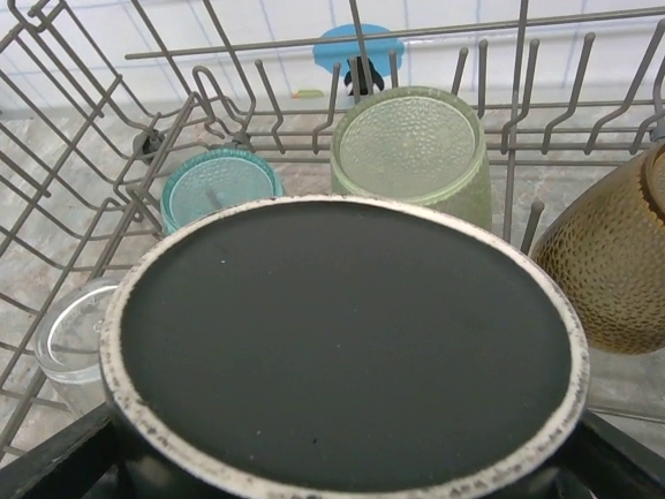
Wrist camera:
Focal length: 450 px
- So how far away from us is the black mug located at (345,350) in this picture?
- 7.1 cm
- What distance is the surface at (405,403) from the camera at?
- 6.3 cm
- In three-dimensional space, how far apart are the black mug located at (345,350) and the amber tumbler located at (617,258)?
- 13.7 cm
- Guess how far the amber tumbler located at (617,258) is from the lens.
- 16.2 cm
- What's the spatial distance between the surface at (348,24) and the surface at (106,216)?
- 29.2 cm
- Work out how far the surface at (383,123) is from the camera's viewpoint.
- 17.4 cm
